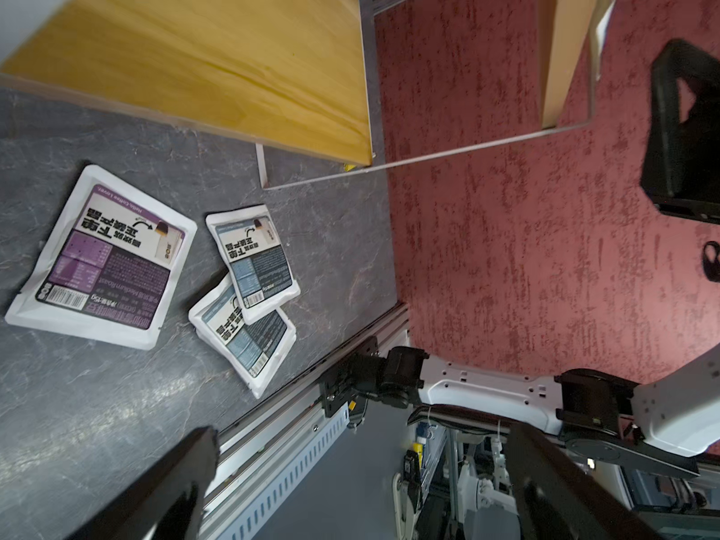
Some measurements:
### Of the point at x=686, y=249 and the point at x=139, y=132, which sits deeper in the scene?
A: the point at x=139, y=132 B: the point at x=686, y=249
B: the point at x=686, y=249

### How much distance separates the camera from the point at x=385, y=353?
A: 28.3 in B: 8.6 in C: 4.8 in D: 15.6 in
A: 28.3 in

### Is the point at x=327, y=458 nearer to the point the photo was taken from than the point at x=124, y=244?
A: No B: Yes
A: No

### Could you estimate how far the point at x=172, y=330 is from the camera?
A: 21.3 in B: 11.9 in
B: 11.9 in

